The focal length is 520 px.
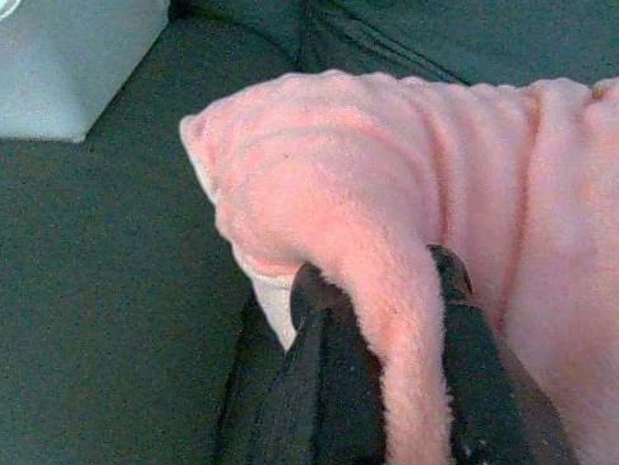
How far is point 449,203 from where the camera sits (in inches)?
4.36

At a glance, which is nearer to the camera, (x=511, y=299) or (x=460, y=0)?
(x=511, y=299)

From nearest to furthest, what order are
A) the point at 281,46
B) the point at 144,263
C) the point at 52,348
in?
the point at 52,348, the point at 144,263, the point at 281,46

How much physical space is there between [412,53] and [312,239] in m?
0.527

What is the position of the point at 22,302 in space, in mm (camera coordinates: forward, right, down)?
(290, -153, 37)

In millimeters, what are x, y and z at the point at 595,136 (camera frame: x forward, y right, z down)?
(120, 68, -23)

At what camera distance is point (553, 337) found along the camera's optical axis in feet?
0.300

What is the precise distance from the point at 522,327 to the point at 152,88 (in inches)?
17.04

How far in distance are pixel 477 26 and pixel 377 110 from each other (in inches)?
19.09

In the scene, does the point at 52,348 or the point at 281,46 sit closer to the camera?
the point at 52,348

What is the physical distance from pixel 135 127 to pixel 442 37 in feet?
1.078

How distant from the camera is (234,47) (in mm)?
569

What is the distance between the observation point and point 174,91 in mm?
472

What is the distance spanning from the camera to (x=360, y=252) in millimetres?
72

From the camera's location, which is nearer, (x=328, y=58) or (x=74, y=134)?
(x=74, y=134)

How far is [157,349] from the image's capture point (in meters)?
0.320

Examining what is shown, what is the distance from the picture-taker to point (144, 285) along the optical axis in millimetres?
332

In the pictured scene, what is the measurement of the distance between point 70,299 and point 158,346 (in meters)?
0.057

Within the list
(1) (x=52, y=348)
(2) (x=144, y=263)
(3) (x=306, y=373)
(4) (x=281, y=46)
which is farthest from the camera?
(4) (x=281, y=46)

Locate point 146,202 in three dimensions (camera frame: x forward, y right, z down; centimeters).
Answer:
(37.0, -11.2, -2.0)

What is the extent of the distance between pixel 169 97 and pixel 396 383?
0.443 meters

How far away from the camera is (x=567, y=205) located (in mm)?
108

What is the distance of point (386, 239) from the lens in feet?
0.235
